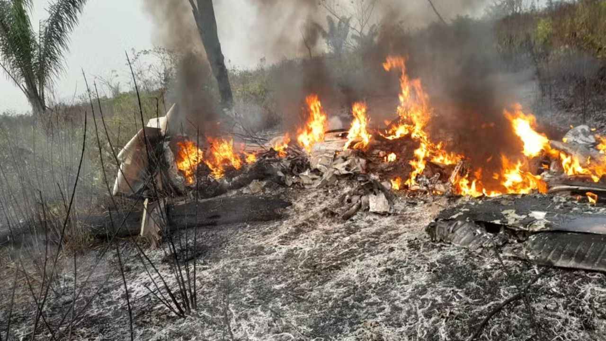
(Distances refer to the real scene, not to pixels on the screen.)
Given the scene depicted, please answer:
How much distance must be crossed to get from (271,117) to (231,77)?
10109mm

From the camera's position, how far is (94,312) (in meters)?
4.10

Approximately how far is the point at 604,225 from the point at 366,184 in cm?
322

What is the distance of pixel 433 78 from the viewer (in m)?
10.7

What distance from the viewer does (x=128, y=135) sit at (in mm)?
10438

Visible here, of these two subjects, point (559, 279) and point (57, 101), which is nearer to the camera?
point (559, 279)

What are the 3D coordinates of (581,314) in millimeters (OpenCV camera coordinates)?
(2249, 1160, 2807)

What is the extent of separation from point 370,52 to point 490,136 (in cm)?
814

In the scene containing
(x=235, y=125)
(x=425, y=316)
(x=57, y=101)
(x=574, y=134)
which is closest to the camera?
(x=425, y=316)

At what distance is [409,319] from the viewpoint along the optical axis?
315 centimetres

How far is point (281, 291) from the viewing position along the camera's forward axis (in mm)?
3926

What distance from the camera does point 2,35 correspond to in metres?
9.90

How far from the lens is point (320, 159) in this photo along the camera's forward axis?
26.5 ft

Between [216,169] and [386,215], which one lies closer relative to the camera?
[386,215]

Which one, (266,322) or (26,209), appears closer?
(266,322)

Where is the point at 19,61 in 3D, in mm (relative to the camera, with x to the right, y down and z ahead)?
(-8226, -3168, 10094)

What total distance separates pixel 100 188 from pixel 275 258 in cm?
522

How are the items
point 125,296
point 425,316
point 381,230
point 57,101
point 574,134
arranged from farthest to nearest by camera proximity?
1. point 57,101
2. point 574,134
3. point 381,230
4. point 125,296
5. point 425,316

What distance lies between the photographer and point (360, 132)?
28.4ft

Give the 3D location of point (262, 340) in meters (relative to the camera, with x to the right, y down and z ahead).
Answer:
(-0.36, 1.54, 3.16)

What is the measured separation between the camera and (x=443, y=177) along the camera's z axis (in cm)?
630

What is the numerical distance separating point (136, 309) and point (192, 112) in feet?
29.9

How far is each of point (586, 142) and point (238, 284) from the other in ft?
21.1
